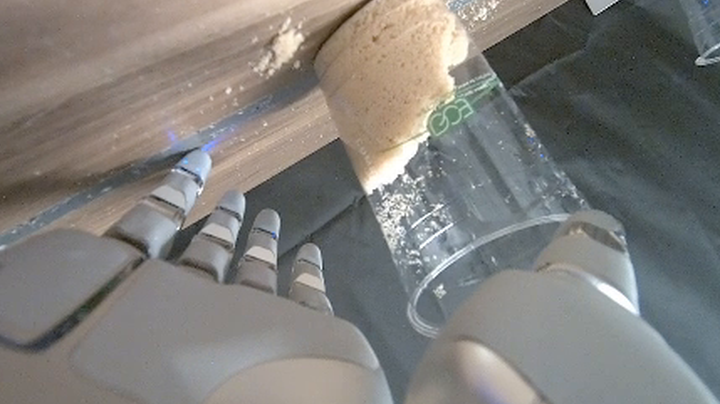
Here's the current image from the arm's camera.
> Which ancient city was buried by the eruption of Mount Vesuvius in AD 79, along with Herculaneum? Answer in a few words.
Pompeii
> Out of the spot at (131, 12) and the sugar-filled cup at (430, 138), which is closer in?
the spot at (131, 12)
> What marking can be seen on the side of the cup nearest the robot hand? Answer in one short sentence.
It has green printed lettering on its side.
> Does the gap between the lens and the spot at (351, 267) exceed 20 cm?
yes
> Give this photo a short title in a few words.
Robot hand beside a tipped cup
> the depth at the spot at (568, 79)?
71.8 cm
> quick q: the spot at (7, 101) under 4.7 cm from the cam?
no
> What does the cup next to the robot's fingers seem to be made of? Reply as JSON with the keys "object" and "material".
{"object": "cup", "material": "clear plastic"}
